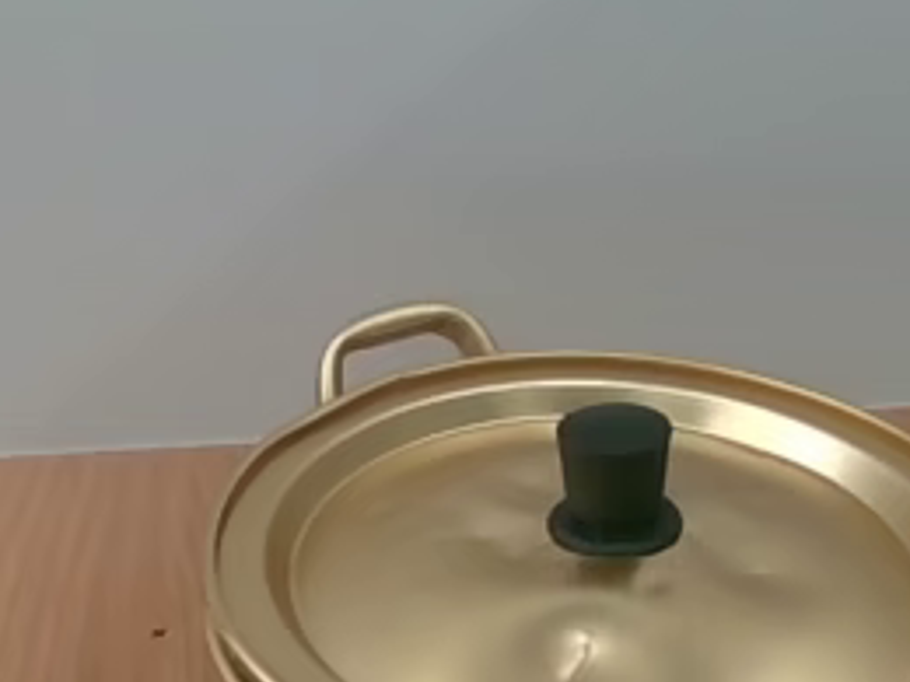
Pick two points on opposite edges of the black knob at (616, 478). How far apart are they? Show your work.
Real size: about 3.1 cm
Opposite edges: (616, 403), (616, 554)
Size in the image = 554 - 403 = 151 px
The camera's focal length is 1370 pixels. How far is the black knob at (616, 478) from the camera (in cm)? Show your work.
Depth = focal length * real size / size in the image = 1370 * 3.1 / 151 = 28.1 cm
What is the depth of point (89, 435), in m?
0.499
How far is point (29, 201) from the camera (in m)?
0.455
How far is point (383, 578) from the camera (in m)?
0.288
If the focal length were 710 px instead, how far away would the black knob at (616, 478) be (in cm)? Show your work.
Depth = focal length * real size / size in the image = 710 * 3.1 / 151 = 14.6 cm
